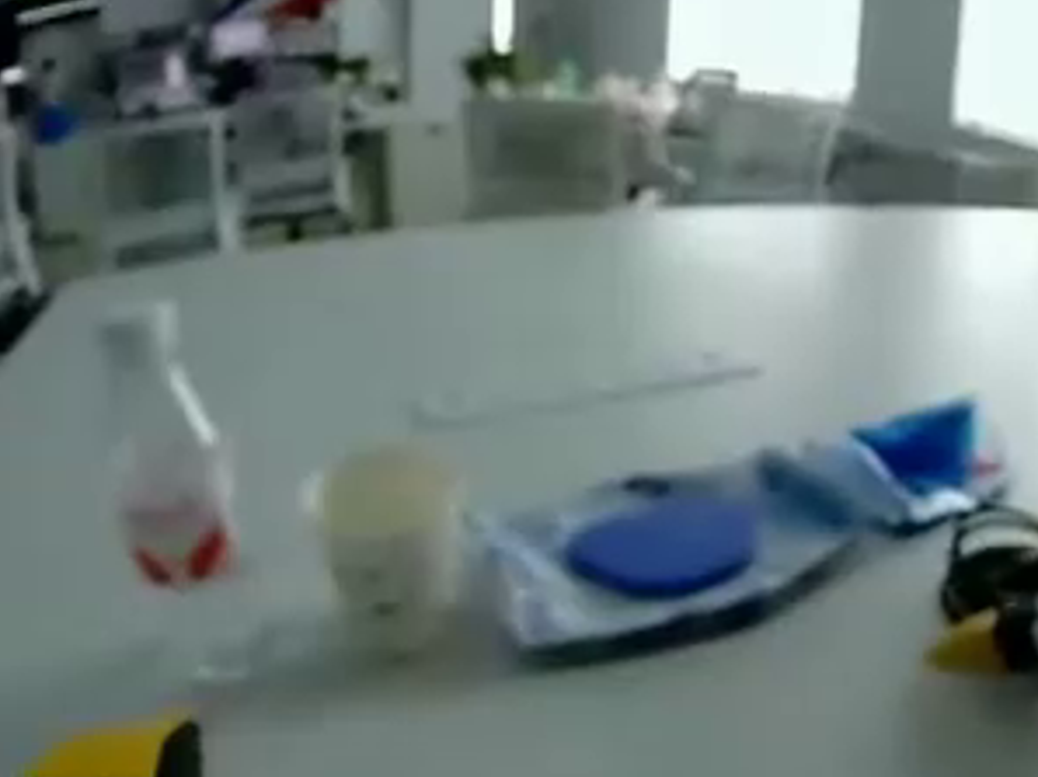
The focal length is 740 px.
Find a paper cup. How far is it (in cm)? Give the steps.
Position in the image: (391, 503)
Endpoints: (376, 452), (423, 641)
Size in pixels = sqrt((423 - 376)^2 + (641 - 452)^2) = 195 px
Actual size ≈ 9.0 cm
Depth = focal length * actual size / size in pixels = 740 * 9.0 / 195 = 34.2 cm
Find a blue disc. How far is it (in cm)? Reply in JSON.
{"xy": [670, 548], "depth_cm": 39.2}
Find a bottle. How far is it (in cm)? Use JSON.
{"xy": [165, 454], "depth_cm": 24.7}
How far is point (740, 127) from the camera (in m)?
2.683
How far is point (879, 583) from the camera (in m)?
0.388
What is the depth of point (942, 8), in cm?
243.2
